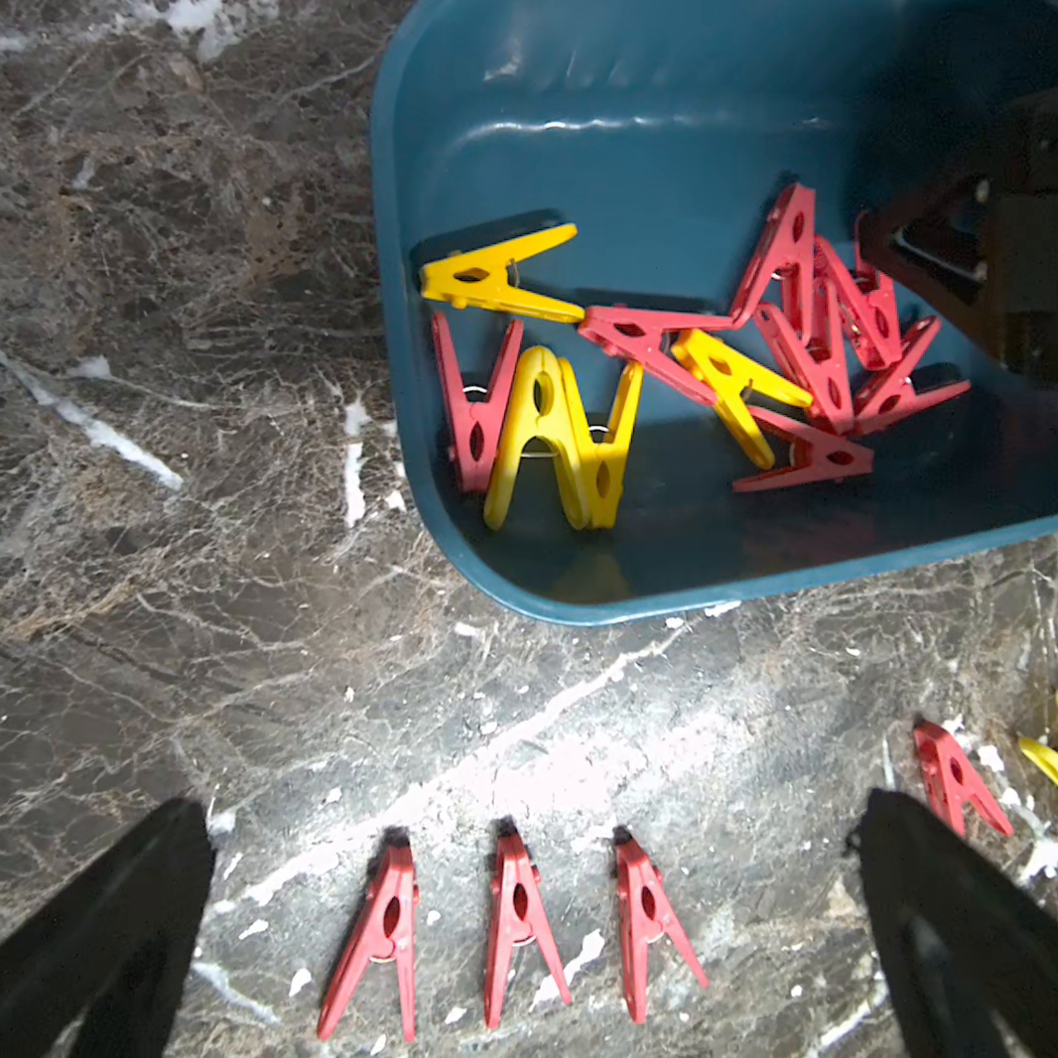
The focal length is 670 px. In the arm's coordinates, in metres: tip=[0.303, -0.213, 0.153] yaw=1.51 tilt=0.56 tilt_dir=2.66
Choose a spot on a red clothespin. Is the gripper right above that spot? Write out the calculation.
Red clothespin: pixel (386, 931)
Spot straight below the gripper: (424, 619)
Gap right in the picture ≈ -0.012 m
Gap up in the picture ≈ -0.091 m
Picture right, in the arm's axes = (cos(yaw), sin(yaw)) = (cos(1.51), sin(1.51)) = (0.061, 0.998)
Picture up, in the arm's axes = (-sin(yaw), cos(yaw)) = (-0.998, 0.061)
Move = gap right · picture right + gap up · picture up = -0.012 · (0.061, 0.998) + (-0.091) · (-0.998, 0.061) = (0.090, -0.018) m
Target = tip + move = (0.303, -0.213) + (0.090, -0.018) = (0.393, -0.231) m
Length of the move = √(0.090² + (-0.018)²) = 0.092 m
Lined up (within 0.02 m)? 0.092 ≥ 0.02, so no
